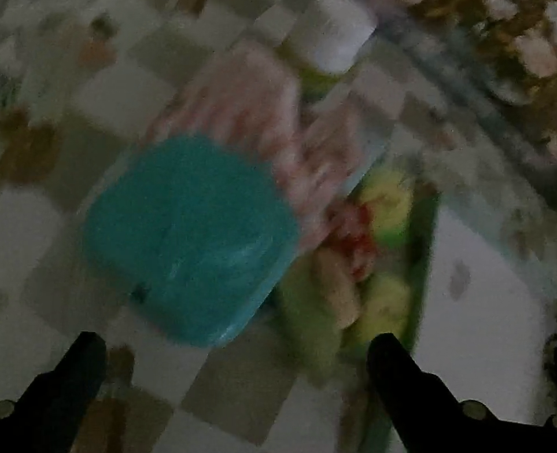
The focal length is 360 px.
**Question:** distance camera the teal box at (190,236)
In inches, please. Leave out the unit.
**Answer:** 5.4

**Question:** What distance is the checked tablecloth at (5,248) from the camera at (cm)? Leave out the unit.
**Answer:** 17.1

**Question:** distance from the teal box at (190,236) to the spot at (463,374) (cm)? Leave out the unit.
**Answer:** 28.4

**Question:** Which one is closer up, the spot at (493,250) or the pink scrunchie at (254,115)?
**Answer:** pink scrunchie at (254,115)

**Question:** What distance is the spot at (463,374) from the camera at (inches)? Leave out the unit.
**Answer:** 11.0

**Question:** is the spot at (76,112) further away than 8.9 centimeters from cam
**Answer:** yep

